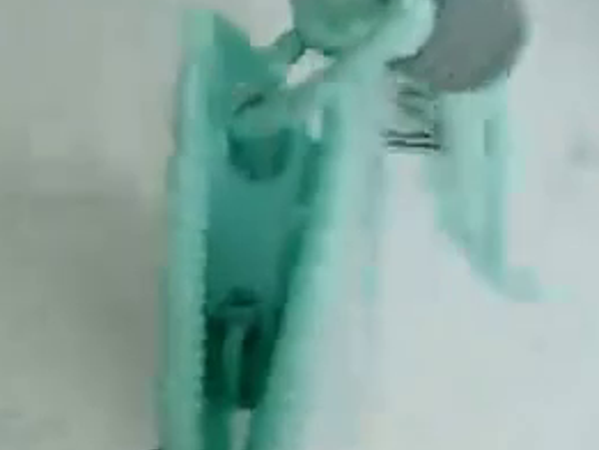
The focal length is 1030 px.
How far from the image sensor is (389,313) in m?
0.363

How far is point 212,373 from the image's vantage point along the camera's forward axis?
12.5 cm

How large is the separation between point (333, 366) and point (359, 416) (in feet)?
0.063

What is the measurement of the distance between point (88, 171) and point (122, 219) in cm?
2.0

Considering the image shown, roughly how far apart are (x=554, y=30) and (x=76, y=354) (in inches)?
8.88

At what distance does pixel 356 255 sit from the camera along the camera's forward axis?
366mm

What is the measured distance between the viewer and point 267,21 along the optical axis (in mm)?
382

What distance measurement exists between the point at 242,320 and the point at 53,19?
0.844 ft

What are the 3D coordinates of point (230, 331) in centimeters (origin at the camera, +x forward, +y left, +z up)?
(12.7, 0.8, -1.3)

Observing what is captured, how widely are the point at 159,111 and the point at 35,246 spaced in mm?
65

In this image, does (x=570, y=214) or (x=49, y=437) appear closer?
(x=49, y=437)

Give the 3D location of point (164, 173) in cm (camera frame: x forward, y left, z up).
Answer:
(35.5, 4.6, 1.8)

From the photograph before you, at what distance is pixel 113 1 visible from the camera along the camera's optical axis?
0.367m

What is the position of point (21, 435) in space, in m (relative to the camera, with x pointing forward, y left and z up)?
(0.315, 0.086, -0.065)

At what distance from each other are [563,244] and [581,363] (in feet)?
0.148

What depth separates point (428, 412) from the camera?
35.6 cm

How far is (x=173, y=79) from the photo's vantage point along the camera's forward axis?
0.365 metres

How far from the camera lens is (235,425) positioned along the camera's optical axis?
124mm

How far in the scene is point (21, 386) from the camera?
32.0cm
